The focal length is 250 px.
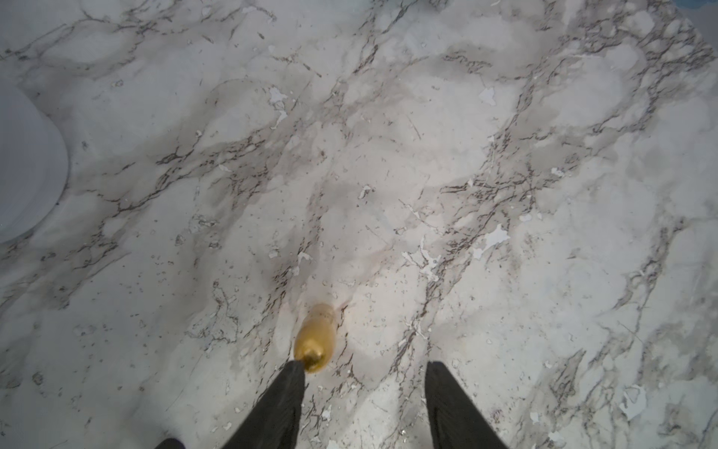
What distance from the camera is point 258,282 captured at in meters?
0.165

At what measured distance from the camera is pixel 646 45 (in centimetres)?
22.8

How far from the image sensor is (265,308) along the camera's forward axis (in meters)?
0.164

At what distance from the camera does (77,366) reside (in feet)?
0.488

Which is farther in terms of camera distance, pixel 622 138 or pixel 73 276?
pixel 622 138

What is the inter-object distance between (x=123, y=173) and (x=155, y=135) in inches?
1.21

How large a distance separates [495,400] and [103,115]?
12.65 inches

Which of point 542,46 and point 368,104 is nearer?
point 368,104

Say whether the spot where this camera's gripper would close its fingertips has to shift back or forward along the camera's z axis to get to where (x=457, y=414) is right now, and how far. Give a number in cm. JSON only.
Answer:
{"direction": "back", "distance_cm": 3.0}

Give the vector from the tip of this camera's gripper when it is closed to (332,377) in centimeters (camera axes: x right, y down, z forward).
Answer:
(-1.9, 4.0, 6.8)

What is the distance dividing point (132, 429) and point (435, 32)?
1.078ft

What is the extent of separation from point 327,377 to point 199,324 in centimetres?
8.7

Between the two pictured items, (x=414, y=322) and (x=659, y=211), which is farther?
(x=659, y=211)

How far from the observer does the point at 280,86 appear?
18.3 centimetres

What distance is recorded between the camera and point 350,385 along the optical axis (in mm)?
164

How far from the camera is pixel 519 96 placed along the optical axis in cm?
20.5

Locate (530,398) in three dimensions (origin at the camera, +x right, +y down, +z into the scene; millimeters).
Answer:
(118, 112, 177)

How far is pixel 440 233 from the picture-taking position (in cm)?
18.4

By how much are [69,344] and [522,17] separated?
15.52 inches

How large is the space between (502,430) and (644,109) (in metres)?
0.277

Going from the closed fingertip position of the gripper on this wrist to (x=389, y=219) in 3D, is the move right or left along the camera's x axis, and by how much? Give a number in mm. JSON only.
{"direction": "right", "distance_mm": 19}

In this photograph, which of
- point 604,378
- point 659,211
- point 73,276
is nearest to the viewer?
point 73,276

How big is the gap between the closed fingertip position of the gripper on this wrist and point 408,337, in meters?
0.086

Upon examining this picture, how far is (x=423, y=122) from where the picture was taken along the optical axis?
19.2cm

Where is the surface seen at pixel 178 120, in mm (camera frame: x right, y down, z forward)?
(-126, -70, 172)

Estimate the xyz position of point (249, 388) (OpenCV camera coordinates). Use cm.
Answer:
(-7.1, 9.4, 15.7)

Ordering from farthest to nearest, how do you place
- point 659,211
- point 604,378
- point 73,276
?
point 659,211, point 604,378, point 73,276
